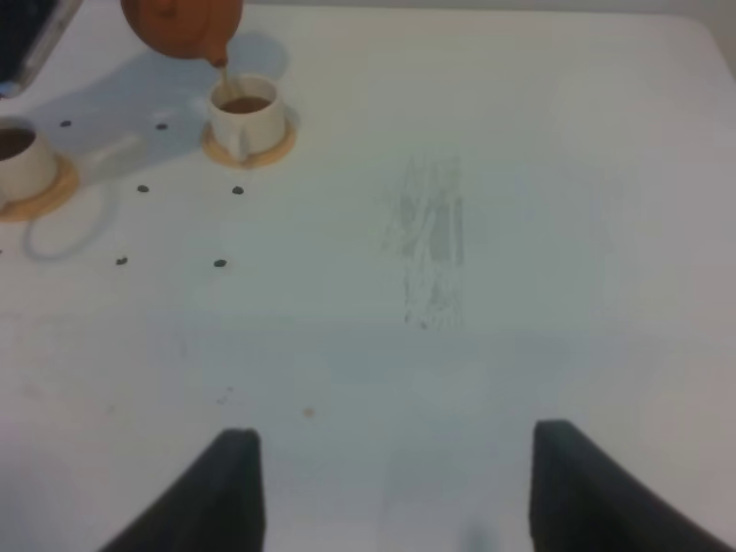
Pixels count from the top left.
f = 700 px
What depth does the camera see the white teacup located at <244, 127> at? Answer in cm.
~50.9 centimeters
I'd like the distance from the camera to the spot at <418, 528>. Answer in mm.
~350 millimeters
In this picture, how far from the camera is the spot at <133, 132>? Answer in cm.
~56.2 centimeters
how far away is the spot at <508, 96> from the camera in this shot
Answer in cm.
~59.4 centimeters
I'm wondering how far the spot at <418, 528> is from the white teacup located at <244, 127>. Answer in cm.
~30.5 centimeters
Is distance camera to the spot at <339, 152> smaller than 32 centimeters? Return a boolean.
False
